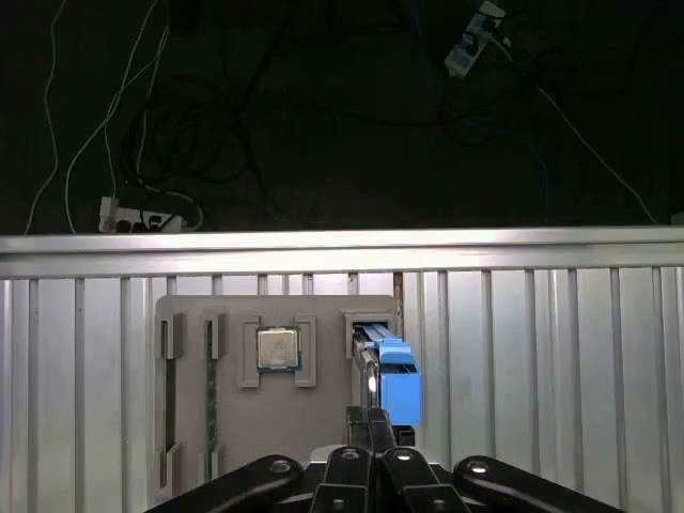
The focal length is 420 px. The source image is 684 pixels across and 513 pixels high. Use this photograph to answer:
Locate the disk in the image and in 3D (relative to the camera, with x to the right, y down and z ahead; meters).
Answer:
[387,368], at (0.023, 0.055, 0.218)

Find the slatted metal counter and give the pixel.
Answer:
(534,363)

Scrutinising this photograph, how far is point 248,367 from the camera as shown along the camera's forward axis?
1.153ft

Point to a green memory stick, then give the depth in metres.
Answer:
(210, 395), 0.339 metres

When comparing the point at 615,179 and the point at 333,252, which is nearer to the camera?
the point at 333,252

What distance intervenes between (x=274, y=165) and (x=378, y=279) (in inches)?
35.88

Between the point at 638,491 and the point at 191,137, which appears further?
the point at 191,137

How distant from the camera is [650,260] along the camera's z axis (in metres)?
0.383

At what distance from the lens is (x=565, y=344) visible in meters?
0.378

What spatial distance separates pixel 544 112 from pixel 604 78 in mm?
212

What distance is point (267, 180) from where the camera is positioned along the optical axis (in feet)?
3.957

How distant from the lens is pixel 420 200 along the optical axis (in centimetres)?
122.1

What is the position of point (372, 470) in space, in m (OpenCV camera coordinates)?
(0.008, 0.055, 0.110)

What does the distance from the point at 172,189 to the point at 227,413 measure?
98.7 cm

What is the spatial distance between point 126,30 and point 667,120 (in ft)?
5.325

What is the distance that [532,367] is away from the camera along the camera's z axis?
377mm

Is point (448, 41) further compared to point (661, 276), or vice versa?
point (448, 41)

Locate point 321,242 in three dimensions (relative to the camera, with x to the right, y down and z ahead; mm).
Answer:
(-18, -18, 374)

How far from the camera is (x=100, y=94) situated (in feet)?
3.985

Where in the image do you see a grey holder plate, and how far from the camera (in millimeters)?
[315,423], 360 millimeters

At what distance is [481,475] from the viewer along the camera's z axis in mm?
103

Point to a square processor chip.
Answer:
[277, 350]
